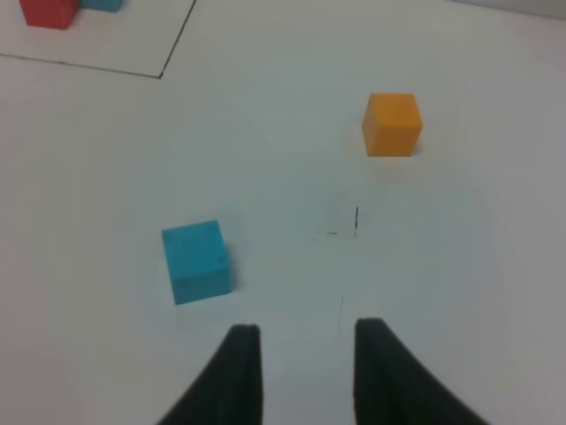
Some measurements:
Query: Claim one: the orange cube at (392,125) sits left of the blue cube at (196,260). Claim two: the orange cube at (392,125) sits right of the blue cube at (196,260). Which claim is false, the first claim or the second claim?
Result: the first claim
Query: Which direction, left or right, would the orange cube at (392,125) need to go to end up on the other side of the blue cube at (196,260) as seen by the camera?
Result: left
